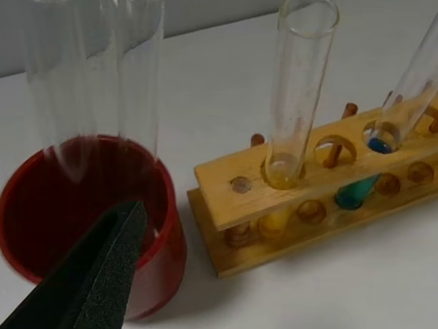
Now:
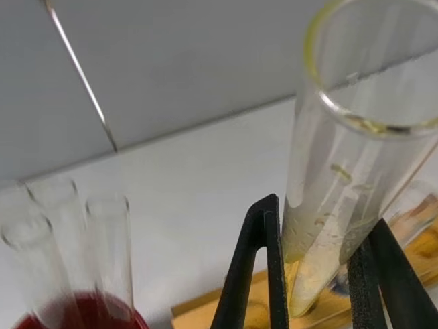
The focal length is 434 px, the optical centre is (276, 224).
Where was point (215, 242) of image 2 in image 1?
[234, 134]
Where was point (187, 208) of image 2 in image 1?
[204, 101]
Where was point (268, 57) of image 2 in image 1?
out of view
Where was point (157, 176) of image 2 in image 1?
[173, 69]
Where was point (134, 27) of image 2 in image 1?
out of view
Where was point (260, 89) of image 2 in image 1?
out of view
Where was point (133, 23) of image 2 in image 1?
out of view
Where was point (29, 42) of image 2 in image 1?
out of view
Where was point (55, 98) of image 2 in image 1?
out of view
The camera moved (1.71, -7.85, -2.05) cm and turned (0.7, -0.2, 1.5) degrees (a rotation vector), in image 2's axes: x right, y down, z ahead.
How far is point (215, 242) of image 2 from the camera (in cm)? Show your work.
In image 1: (234, 134)
Lens distortion: small
Without the rotation = (234, 134) rotated by (-0.7, 0.2, -1.5) degrees = (233, 141)
Parallax in y = 141 - 242 = -101 px
Pixels from centre = 141 - 224 = -83 px
Depth = (focal length * move down - pixels from centre * move ahead) / parallax = (434 * (-7.85) - (-83) * (-2.05)) / (-101) = (-3406.9 - 170.15) / (-101) = -3577.05 / (-101) = 35.4 cm
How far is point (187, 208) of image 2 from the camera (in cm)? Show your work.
In image 1: (204, 101)
Lens distortion: small
Without the rotation = (204, 101) rotated by (-0.7, 0.2, -1.5) degrees = (203, 109)
Parallax in y = 109 - 208 = -99 px
Pixels from centre = 109 - 224 = -115 px
Depth = (focal length * move down - pixels from centre * move ahead) / parallax = (434 * (-7.85) - (-115) * (-2.05)) / (-99) = (-3406.9 - 235.75) / (-99) = -3642.65 / (-99) = 36.8 cm
